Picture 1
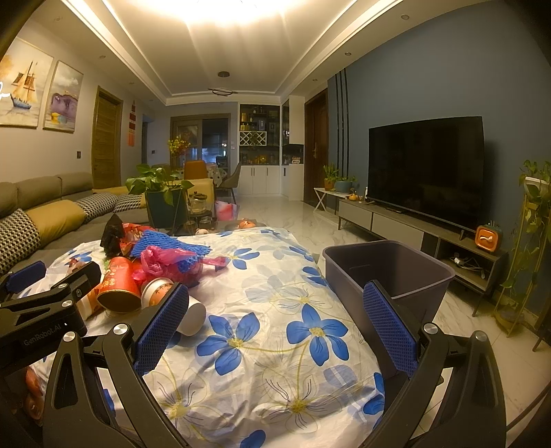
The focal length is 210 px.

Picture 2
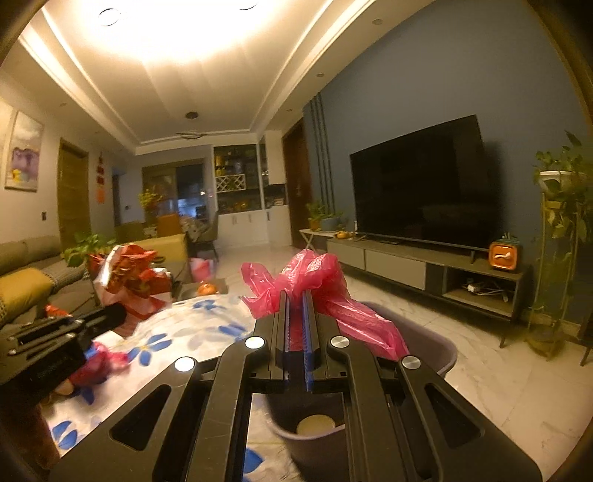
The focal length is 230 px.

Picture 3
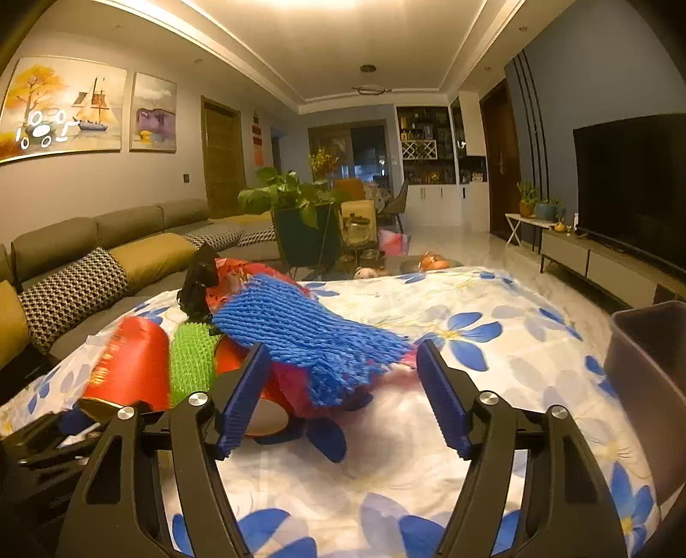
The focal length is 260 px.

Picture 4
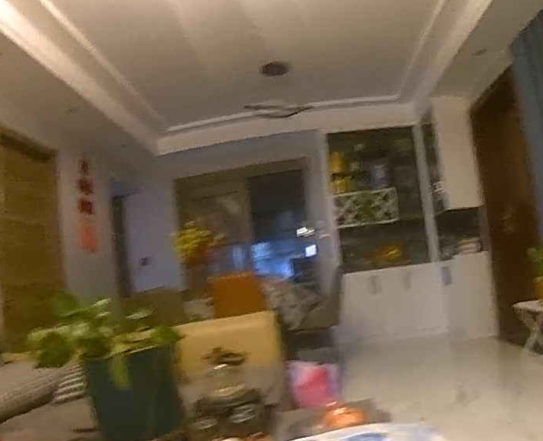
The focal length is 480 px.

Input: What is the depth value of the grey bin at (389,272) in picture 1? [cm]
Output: 49 cm
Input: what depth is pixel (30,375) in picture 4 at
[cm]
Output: 210 cm
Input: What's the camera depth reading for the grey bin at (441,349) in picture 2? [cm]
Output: 22 cm
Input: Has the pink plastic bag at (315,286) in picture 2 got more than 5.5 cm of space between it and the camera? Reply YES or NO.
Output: YES
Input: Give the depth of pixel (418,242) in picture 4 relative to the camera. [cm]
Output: 509 cm
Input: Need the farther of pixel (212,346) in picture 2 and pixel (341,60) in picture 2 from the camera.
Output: pixel (341,60) in picture 2
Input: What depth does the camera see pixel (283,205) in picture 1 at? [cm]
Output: 416 cm
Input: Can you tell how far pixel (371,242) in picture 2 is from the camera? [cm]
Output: 207 cm
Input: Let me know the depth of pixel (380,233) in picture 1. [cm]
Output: 182 cm
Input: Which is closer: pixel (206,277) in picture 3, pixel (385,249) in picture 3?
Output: pixel (206,277) in picture 3
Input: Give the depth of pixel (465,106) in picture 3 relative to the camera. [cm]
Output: 341 cm
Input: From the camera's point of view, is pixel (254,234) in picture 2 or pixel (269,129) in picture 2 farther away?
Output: pixel (254,234) in picture 2
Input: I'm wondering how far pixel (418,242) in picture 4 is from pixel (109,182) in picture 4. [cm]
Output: 339 cm
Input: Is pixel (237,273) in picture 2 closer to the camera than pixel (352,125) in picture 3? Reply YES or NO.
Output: YES
